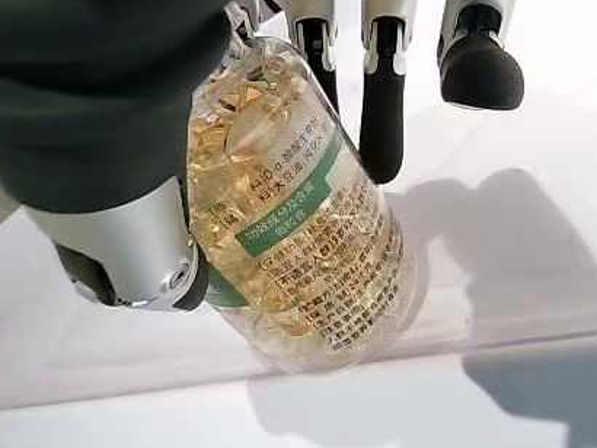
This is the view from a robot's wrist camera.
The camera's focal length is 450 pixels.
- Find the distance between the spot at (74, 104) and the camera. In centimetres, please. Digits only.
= 4.7
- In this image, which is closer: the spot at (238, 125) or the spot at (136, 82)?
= spot at (136, 82)
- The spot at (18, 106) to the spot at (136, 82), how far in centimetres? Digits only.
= 1.1
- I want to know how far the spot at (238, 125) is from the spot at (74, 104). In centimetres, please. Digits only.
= 4.7
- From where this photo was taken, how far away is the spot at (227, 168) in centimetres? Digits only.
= 9.5
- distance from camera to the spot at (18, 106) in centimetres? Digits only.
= 4.6
